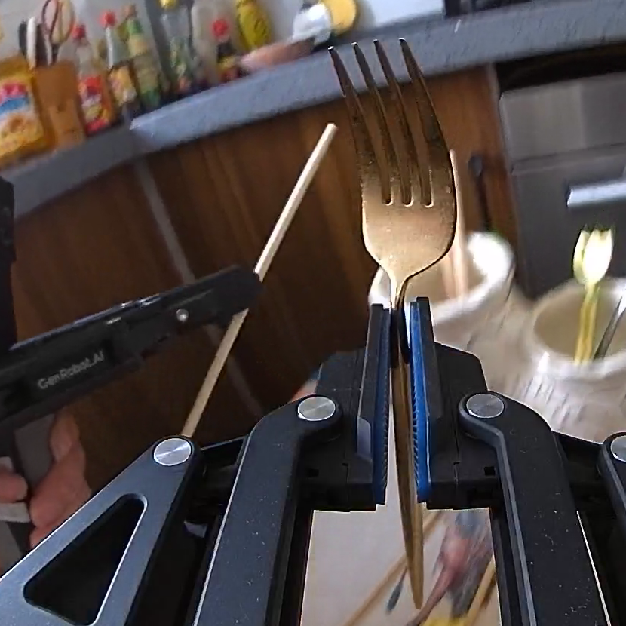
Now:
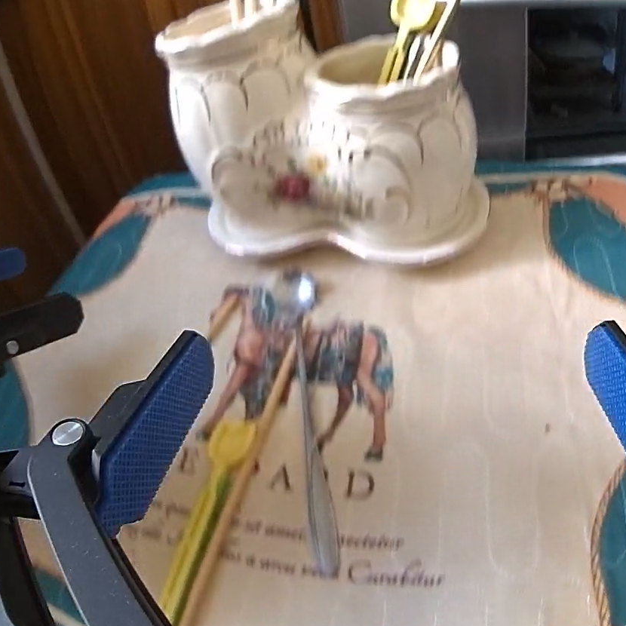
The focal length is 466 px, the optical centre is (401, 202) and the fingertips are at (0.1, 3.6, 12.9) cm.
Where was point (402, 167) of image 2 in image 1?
[609, 426]
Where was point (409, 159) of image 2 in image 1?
[616, 418]
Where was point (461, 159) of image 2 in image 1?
out of view
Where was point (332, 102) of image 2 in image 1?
[554, 374]
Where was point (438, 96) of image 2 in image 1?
out of view
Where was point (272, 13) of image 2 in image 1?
[494, 286]
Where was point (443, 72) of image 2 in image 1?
out of view
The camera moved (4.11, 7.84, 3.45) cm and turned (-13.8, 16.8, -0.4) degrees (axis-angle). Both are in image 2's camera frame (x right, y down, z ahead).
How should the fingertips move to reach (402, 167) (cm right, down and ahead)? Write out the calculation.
Match in image 1: (609, 426)
Lens distortion: too large to triangulate
Depth by eye ≈ 21.9 cm
Right of the camera = (x - centre x) × depth / focal length = (402 - 401) × 21.9 / 466 = 0.0 cm
Down from the camera = (y - centre y) × depth / focal length = (167 - 202) × 21.9 / 466 = -1.6 cm
Offset = (right, down, depth) - fingertips = (0.0, -1.6, 21.9) - (0.1, 3.6, 12.9) = (-0.1, -5.2, 9.0) cm
Between the fingers? no
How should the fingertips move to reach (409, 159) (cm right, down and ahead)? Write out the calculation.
Match in image 1: (616, 418)
Lens distortion: too large to triangulate
Depth by eye ≈ 21.8 cm
Right of the camera = (x - centre x) × depth / focal length = (409 - 401) × 21.8 / 466 = 0.4 cm
Down from the camera = (y - centre y) × depth / focal length = (159 - 202) × 21.8 / 466 = -2.0 cm
Offset = (right, down, depth) - fingertips = (0.4, -2.0, 21.8) - (0.1, 3.6, 12.9) = (0.3, -5.6, 8.9) cm
Between the fingers? no
